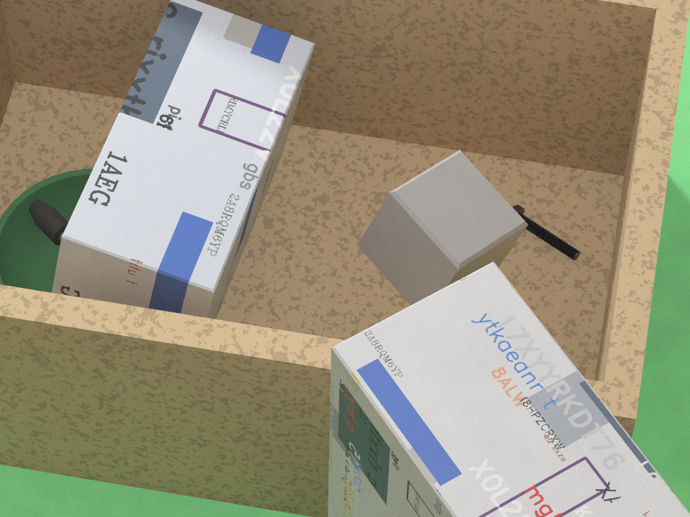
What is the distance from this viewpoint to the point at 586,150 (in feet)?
3.477

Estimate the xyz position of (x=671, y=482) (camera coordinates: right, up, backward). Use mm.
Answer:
(133, -91, -993)

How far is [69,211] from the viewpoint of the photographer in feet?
3.431

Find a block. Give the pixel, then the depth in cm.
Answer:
[440,229], 92.6 cm

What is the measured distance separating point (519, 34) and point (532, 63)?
19mm

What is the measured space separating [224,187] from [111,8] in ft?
0.429

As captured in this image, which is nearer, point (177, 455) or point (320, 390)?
point (320, 390)

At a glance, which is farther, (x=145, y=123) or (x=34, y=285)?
(x=34, y=285)

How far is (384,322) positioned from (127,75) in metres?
0.340

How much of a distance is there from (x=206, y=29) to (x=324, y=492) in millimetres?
192

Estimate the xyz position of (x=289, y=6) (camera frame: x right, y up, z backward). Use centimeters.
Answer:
(-2.3, 10.4, -101.3)

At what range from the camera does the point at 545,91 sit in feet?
3.379

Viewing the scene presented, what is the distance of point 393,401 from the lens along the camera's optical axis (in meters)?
0.752

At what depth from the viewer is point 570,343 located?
102.4 centimetres

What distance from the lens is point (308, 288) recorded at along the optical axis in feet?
3.402

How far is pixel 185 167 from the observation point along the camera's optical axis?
0.947 meters

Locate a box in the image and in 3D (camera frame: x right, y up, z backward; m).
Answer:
(185,164), at (-0.062, 0.036, -0.948)

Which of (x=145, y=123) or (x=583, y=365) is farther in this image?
(x=583, y=365)

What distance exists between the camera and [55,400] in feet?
3.076
